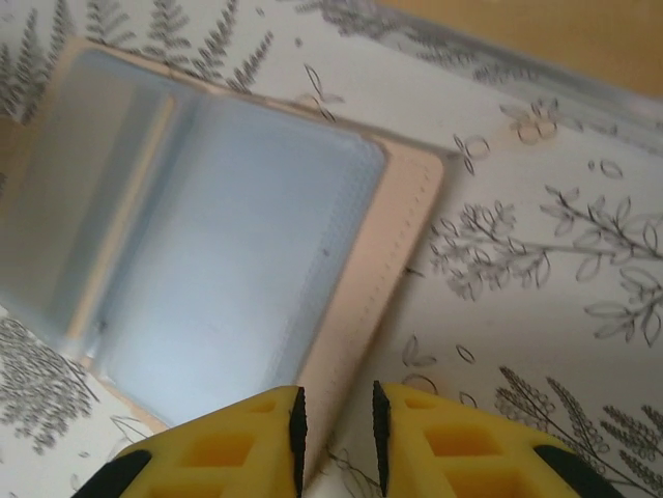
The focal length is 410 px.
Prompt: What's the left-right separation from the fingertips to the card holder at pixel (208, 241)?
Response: left: 3.8 cm

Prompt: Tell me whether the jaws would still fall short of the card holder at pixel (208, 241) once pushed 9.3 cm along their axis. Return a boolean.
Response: false

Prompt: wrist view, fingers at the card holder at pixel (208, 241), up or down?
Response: up

